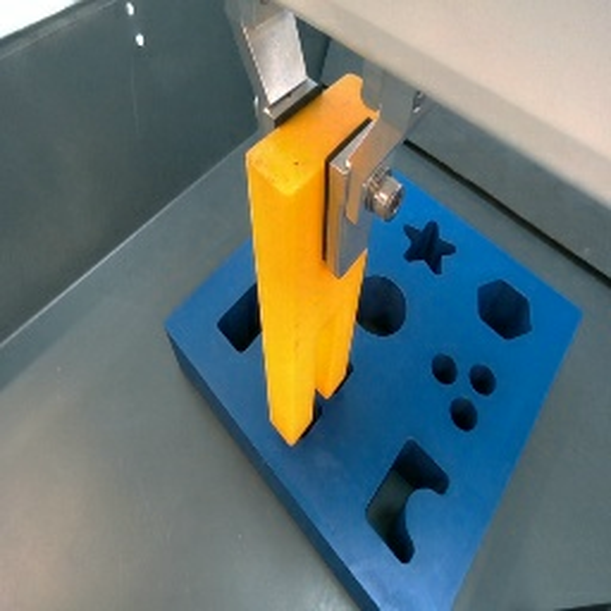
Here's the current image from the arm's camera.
camera-to-surface at (153,559) distance: 25.2 centimeters
more remote of the surface at (576,557) and the surface at (383,32): the surface at (576,557)
measured depth of the surface at (287,526): 26.2 centimeters
depth to the surface at (363,337): 27.2 centimeters
the surface at (311,578) camera depth: 24.8 centimeters
point-to-point distance the surface at (383,32)–the surface at (492,554): 27.5 centimeters
distance from the surface at (311,578) to the surface at (576,557): 18.3 centimeters
the surface at (153,559) → the surface at (287,526) length: 9.2 centimeters
